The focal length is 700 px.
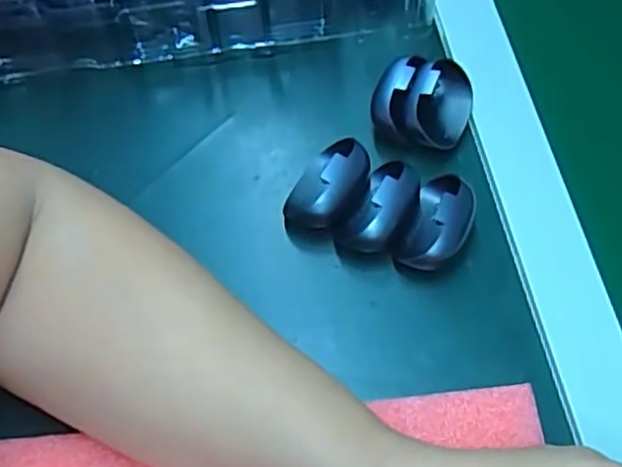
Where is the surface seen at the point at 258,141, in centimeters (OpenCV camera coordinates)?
(-3.0, -5.4, 42.4)

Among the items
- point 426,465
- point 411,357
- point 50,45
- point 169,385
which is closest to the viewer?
point 426,465

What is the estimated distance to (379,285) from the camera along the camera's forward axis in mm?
370

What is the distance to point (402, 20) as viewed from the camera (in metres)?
0.447

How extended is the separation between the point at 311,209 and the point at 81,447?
0.523 feet

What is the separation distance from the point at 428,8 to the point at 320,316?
0.214m

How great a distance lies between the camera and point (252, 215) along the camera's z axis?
15.53 inches

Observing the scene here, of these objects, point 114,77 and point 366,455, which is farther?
point 114,77

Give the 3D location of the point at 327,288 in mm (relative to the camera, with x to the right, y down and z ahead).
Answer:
(9, 30, 369)

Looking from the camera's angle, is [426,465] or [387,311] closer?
[426,465]

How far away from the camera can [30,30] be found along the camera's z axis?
41.9 cm

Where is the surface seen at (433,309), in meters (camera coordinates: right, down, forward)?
(0.065, 0.040, 0.363)

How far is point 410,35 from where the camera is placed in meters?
0.454

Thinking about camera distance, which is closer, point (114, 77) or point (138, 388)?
point (138, 388)

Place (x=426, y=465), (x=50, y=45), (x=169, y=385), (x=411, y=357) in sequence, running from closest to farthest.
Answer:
1. (x=426, y=465)
2. (x=169, y=385)
3. (x=411, y=357)
4. (x=50, y=45)

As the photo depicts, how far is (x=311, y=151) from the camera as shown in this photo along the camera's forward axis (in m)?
0.413

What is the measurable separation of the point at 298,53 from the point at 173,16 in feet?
0.258

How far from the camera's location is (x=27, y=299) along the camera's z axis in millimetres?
295

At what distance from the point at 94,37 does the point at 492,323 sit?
28.0cm

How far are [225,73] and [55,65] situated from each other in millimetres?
99

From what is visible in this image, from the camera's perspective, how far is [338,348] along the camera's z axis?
0.349 m

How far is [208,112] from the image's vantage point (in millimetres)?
441
